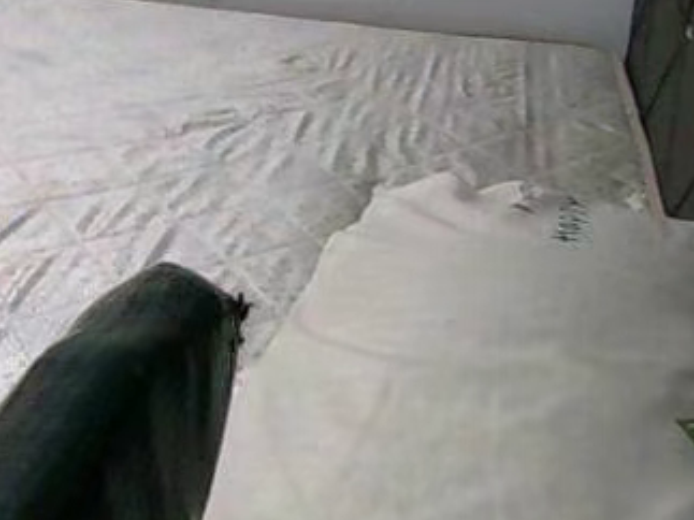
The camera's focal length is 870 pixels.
**please estimate depth for the spot at column 658, row 342
A) 47.8 cm
B) 77.0 cm**
A

**What depth would a depth sensor at the camera report for the spot at column 278, row 293?
A) 78.1 cm
B) 37.4 cm**
A

**What distance separates the spot at column 104, row 112 from the camera?
A) 53.5 cm
B) 26.3 cm
C) 108.8 cm**
C

**Which sits closer to the camera, the spot at column 228, row 252 or the spot at column 211, row 87, in this frame?
A) the spot at column 228, row 252
B) the spot at column 211, row 87**
A

**Estimate the real-world distance between the spot at column 278, row 293 and the spot at column 16, row 48.
A) 179.0 cm
B) 287.8 cm
C) 69.3 cm
D) 111.4 cm**
C

**So how far is the spot at column 211, row 87 from the spot at column 228, row 252?
A) 18.8 cm
B) 27.4 cm
C) 39.8 cm**
C

